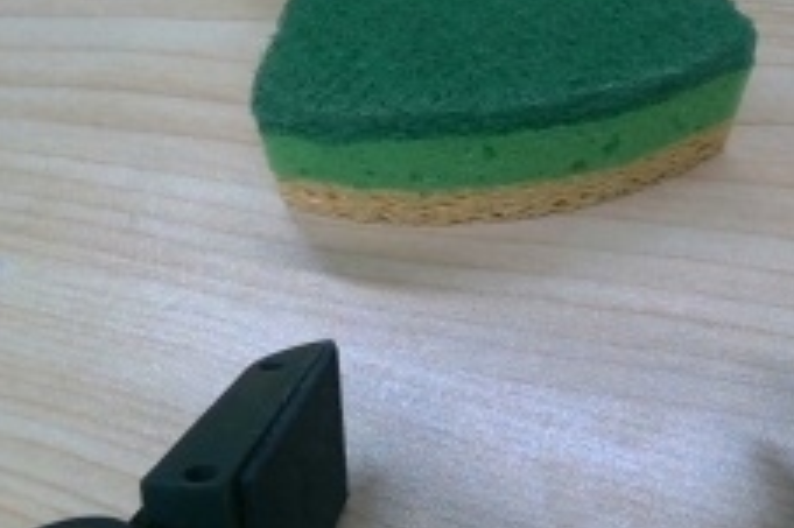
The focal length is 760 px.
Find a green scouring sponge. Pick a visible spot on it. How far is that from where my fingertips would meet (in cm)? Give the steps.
Where the fingertips would meet: at (572, 425), depth ≈ 11.2 cm
Green scouring sponge: at (494, 82), depth ≈ 10.9 cm
Forward = object depth − fingertip depth = 10.9 − 11.2 = -0.3 cm
Right of the fingertips ≈ -1.1 cm
Down from the fingertips ≈ -4.9 cm
Straight-line distance = √(forward² + right² + down²) = √((-0.3)² + (-1.1)² + (-4.9)²) = 5.0 cm
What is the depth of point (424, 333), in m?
0.12
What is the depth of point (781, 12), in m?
0.16
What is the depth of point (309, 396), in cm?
8.2
